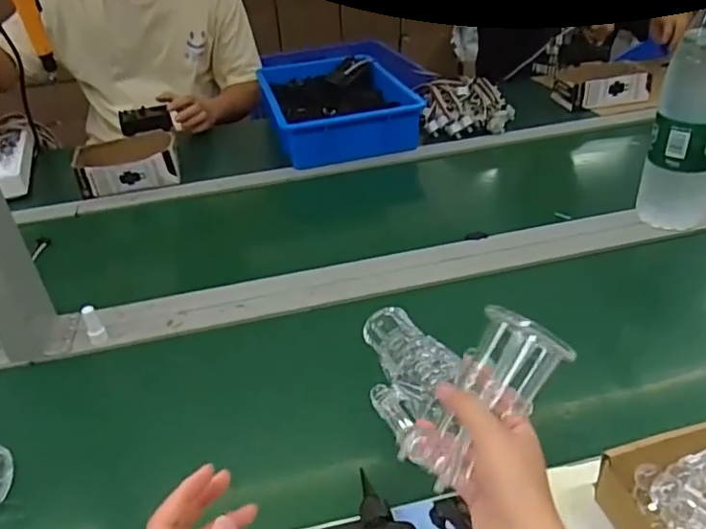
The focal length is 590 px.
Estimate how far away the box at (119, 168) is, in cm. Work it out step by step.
Edges: (74, 173), (177, 155)
Real span ~ 19.3 cm
Span in pixels = sqrt((177 - 74)**2 + (173 - 155)**2) = 105 px
Depth = focal length * real span / span in pixels = 590 * 19.3 / 105 = 108.4 cm
